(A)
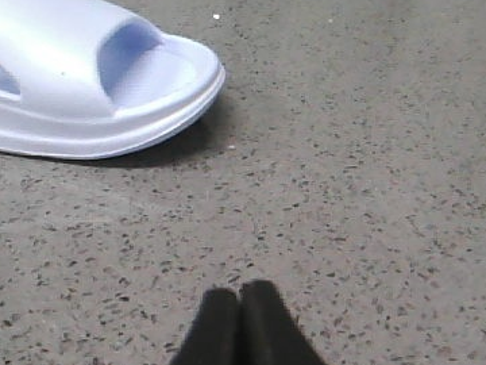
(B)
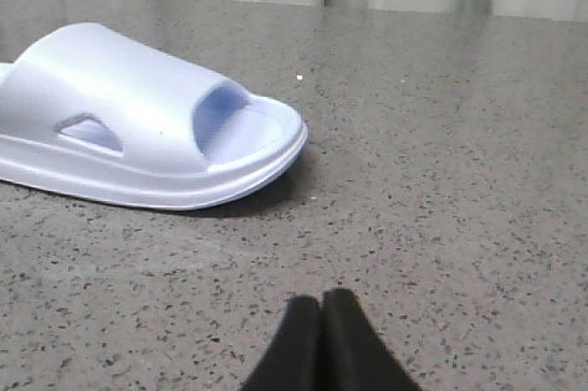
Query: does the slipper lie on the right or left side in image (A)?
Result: left
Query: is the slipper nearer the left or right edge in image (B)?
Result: left
